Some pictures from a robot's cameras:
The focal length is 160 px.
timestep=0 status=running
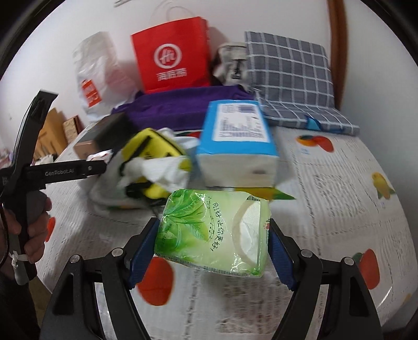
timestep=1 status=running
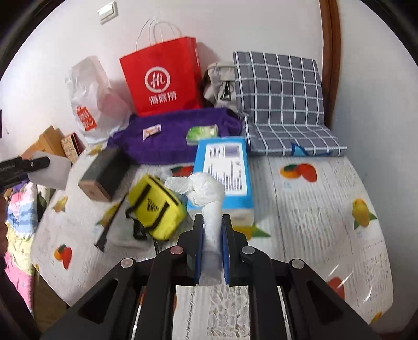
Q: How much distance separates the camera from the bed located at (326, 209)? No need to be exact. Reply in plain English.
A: I'd say 9 inches.
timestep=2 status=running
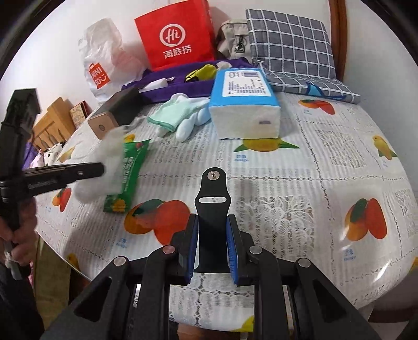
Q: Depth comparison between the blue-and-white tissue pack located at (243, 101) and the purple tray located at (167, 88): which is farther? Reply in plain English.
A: Probably the purple tray.
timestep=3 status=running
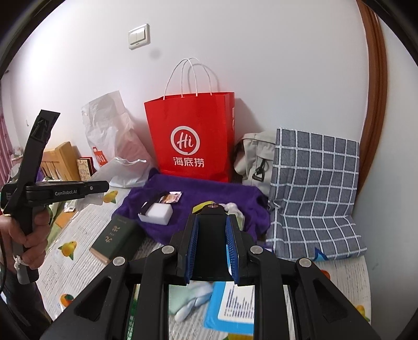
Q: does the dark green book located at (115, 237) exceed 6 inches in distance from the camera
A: yes
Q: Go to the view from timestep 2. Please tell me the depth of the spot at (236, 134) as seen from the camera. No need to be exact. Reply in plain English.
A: Looks like 8 inches.
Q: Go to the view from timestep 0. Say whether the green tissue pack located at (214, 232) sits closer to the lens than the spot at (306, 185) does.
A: yes
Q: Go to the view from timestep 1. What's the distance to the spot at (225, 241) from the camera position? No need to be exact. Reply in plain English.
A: The camera is 4 inches from the spot at (225, 241).
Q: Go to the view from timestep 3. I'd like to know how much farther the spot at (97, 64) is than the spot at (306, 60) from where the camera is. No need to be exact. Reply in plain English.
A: That's about 4 inches.
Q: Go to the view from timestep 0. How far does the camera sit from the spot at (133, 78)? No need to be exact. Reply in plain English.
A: Depth: 20 inches.
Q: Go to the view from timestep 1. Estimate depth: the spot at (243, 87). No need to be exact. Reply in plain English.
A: Around 14 inches.
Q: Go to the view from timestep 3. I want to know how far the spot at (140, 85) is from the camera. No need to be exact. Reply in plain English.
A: Roughly 18 inches from the viewpoint.
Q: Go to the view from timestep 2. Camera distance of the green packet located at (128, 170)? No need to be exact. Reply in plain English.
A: I'd say 8 inches.
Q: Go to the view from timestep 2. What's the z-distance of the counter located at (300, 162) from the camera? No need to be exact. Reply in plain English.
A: Depth: 7 inches.
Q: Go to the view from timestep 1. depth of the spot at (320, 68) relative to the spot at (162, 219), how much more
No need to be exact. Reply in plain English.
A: The spot at (320, 68) is farther by 7 inches.
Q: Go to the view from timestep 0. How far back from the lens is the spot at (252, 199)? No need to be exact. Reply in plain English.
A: The depth is 4 inches.
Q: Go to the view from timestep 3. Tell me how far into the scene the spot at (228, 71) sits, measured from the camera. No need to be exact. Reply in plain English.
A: It's 16 inches away.
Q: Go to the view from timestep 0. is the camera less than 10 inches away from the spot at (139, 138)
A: yes
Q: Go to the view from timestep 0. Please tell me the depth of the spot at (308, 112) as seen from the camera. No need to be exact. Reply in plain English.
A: I'd say 12 inches.
